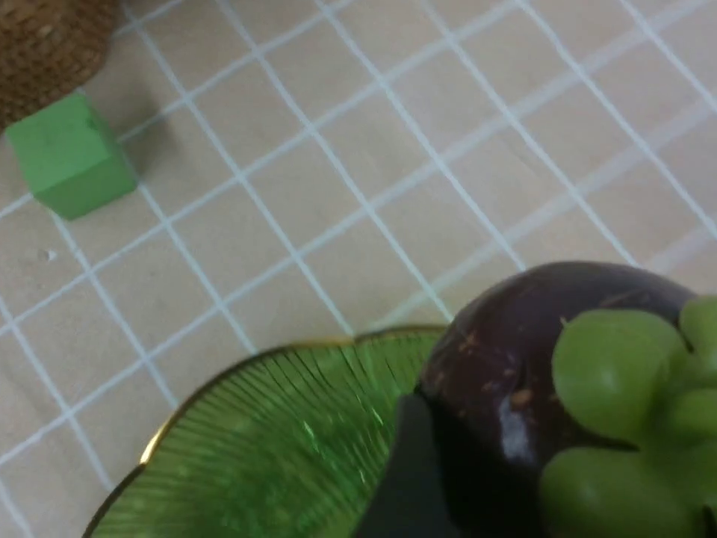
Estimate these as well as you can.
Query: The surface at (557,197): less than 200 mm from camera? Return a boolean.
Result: false
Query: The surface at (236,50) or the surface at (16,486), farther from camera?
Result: the surface at (236,50)
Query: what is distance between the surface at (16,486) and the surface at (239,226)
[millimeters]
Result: approximately 147 mm
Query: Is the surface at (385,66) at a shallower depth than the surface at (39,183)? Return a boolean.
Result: false
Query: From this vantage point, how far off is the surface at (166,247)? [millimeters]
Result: approximately 309 mm
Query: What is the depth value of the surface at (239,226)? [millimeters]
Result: approximately 311 mm
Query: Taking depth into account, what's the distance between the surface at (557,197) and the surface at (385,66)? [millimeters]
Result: approximately 103 mm
